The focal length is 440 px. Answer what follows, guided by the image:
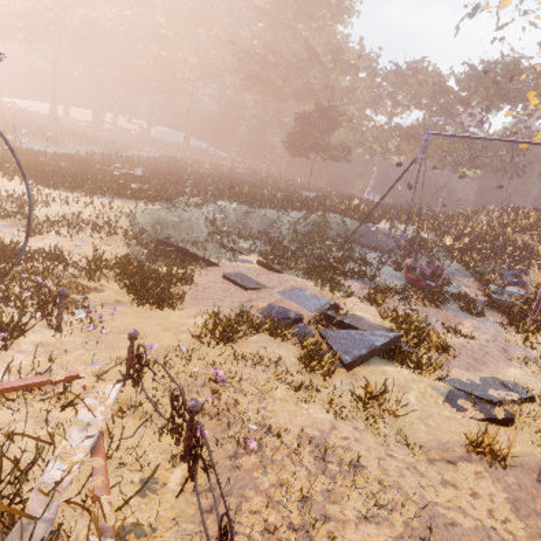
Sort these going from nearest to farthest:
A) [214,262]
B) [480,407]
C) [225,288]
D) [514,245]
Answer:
[480,407] < [225,288] < [214,262] < [514,245]

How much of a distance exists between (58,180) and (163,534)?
17.6 meters

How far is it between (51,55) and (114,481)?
87.9 metres

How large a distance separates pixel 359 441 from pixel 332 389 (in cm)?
176

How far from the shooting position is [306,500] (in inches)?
201

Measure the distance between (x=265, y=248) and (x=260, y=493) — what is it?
566 inches

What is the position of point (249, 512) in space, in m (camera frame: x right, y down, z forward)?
(-0.19, 2.47, 4.82)

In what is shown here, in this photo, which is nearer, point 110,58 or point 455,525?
point 455,525

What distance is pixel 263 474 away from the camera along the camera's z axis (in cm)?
535

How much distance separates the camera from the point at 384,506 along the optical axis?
507cm

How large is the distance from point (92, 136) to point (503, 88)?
151 ft

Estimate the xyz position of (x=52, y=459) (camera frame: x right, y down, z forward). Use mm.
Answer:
(-1886, 1620, 4110)

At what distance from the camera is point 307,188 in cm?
4361

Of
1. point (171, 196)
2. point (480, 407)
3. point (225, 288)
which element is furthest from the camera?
point (171, 196)

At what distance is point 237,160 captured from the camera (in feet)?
258

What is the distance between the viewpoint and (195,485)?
192 inches

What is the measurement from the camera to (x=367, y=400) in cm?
808

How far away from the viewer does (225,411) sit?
649cm

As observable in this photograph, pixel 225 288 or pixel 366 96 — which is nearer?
pixel 225 288

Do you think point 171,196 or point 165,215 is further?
point 171,196

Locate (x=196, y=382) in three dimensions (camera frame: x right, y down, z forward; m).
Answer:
(-1.13, 1.71, 7.11)

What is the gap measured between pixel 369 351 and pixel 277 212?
15.0 metres

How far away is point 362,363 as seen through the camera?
363 inches
